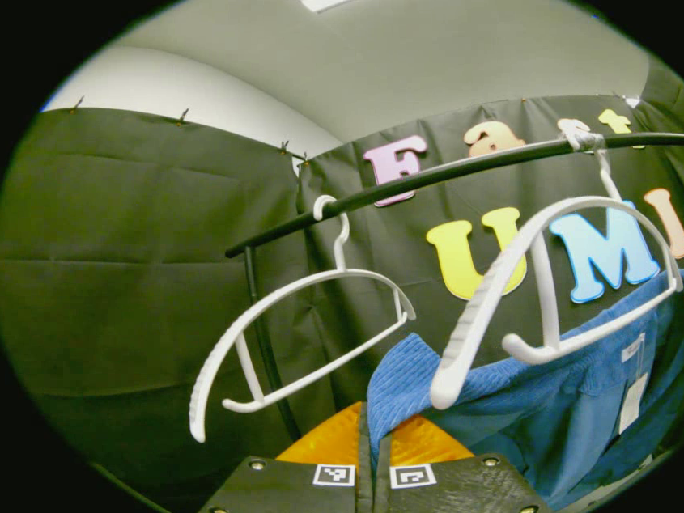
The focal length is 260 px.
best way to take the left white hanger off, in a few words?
Lift its hook clear of the rod
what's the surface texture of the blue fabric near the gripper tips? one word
Ribbed
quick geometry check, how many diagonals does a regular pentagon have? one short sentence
A regular pentagon has five diagonals.
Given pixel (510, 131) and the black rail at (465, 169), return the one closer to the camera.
the black rail at (465, 169)
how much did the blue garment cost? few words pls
Can't tell from the photo
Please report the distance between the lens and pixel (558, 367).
10.9 cm
